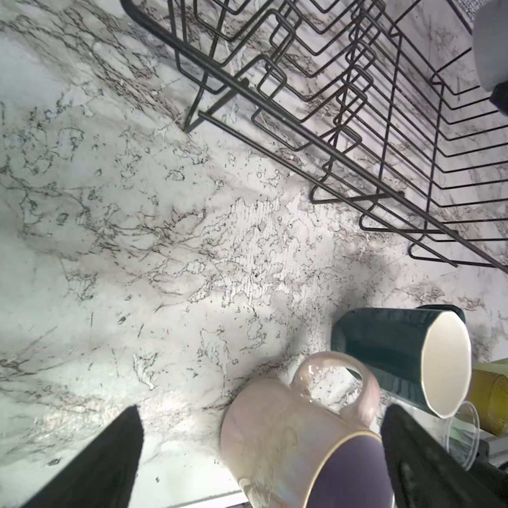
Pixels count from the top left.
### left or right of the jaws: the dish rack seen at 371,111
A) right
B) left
A

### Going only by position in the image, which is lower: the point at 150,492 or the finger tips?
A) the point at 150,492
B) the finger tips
A

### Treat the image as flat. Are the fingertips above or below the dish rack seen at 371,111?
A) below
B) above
A

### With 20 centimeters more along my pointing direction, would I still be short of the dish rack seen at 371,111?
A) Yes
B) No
A

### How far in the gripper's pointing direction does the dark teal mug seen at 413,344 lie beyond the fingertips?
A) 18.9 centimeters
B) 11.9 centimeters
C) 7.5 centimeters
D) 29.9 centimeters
B

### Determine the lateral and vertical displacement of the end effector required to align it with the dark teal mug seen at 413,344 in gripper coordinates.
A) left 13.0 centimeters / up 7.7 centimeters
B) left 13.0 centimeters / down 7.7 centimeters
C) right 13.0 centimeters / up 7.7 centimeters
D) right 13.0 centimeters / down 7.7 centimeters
D

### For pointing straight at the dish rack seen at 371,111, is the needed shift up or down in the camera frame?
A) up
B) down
A

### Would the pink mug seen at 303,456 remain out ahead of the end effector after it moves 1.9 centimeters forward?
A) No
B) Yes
B

